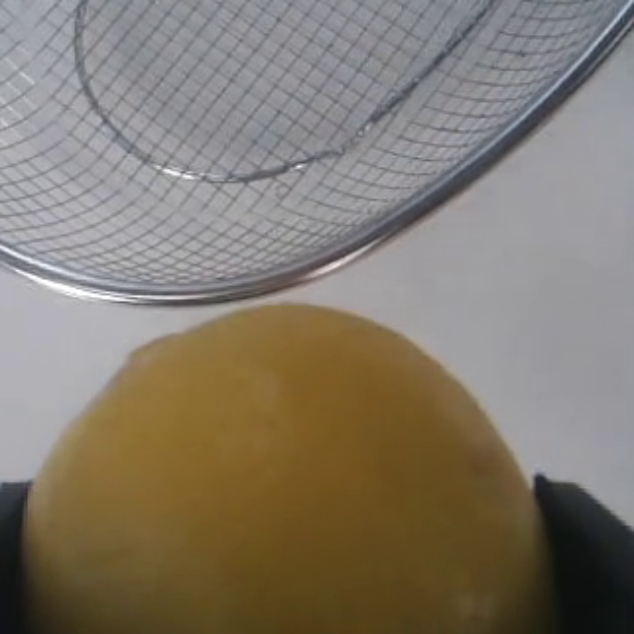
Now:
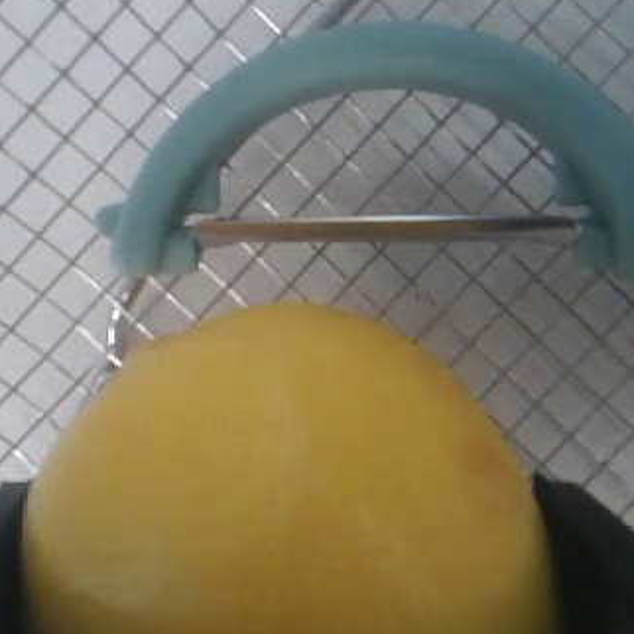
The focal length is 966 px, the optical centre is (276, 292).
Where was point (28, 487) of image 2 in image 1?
on the gripper
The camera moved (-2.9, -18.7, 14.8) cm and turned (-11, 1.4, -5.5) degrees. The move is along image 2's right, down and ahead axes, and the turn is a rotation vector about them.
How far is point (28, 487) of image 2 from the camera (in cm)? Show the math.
Same point in image 1: it moves with the camera, so can't triangulate
Depth by eye: about 11.1 cm
